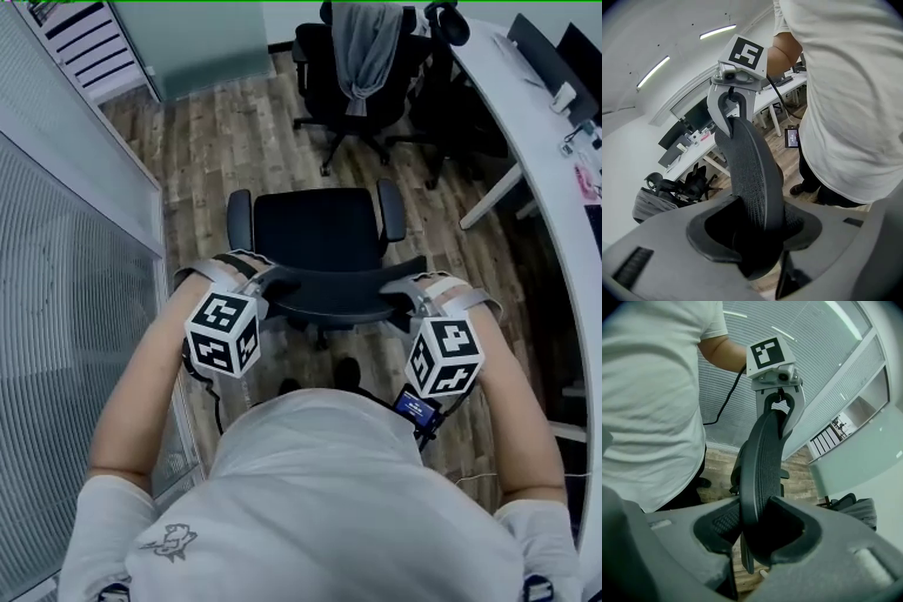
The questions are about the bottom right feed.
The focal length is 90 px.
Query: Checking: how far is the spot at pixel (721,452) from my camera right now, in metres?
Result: 1.488 m.
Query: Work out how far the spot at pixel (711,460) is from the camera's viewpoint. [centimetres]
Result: It's roughly 135.5 cm from the lens.
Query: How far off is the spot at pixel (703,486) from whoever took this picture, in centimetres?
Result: Somewhere near 109.4 cm.
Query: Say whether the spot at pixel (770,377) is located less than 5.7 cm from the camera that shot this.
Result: No
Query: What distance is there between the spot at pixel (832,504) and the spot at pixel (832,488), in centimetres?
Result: 127.4 cm
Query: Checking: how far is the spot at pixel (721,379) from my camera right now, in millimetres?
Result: 675 mm, roughly.
